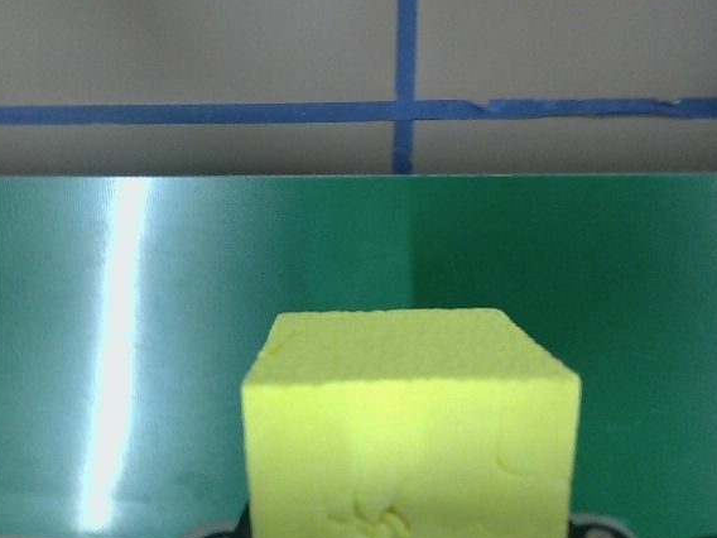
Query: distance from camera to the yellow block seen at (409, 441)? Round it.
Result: 11 centimetres
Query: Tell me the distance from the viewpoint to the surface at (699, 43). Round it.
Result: 28 centimetres
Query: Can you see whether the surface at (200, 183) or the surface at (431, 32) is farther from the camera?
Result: the surface at (431, 32)
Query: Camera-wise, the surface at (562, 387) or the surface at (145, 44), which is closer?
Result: the surface at (562, 387)
